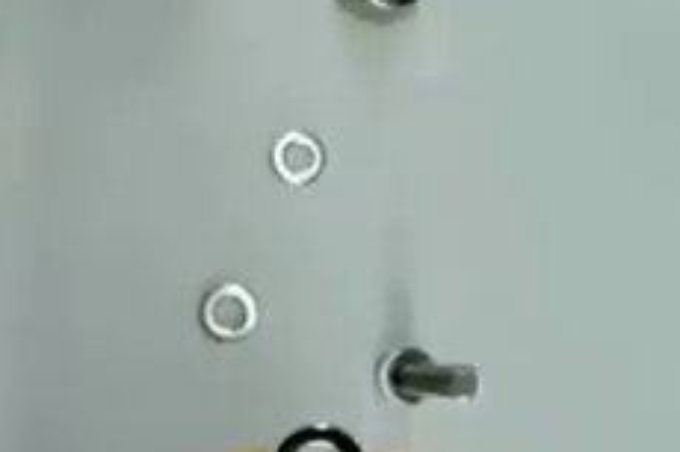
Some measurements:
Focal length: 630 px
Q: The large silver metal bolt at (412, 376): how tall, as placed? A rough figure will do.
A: 61 mm.
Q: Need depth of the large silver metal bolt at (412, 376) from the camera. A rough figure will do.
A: 190 mm.
